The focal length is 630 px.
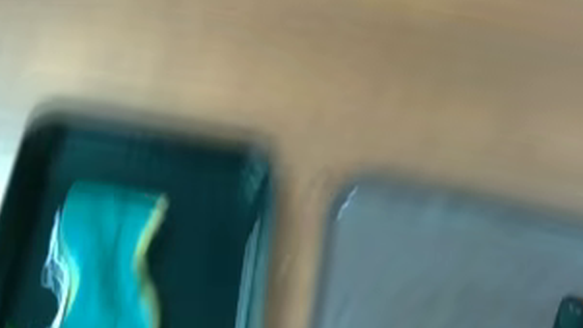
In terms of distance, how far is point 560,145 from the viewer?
54.6 centimetres

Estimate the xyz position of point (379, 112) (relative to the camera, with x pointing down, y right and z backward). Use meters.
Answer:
(-0.043, 0.072, -0.527)

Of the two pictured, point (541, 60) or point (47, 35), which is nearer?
point (47, 35)

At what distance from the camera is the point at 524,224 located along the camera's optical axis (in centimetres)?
51.2

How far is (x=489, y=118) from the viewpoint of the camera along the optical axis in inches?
21.38

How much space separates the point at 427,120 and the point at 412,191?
0.219 ft

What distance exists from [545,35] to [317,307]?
32.8 cm

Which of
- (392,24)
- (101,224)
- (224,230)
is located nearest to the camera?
(101,224)

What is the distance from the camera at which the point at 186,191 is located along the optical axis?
1.551 feet

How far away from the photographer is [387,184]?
1.652 ft

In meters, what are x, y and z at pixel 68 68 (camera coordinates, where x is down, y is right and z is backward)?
(-0.078, -0.182, -0.494)

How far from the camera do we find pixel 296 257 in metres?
0.474

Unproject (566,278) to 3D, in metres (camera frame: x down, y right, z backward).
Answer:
(0.086, 0.208, -0.503)

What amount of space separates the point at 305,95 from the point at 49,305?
0.254m

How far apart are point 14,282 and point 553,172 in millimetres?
427

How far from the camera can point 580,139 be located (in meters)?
0.550

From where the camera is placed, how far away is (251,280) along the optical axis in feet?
1.509

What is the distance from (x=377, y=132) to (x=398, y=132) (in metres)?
0.018

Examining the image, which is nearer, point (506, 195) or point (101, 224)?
point (101, 224)

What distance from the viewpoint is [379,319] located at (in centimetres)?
46.8

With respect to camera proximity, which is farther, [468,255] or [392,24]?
[392,24]

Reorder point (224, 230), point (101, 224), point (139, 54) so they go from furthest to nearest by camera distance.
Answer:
point (139, 54) > point (224, 230) > point (101, 224)

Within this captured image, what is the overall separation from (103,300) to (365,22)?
1.051ft
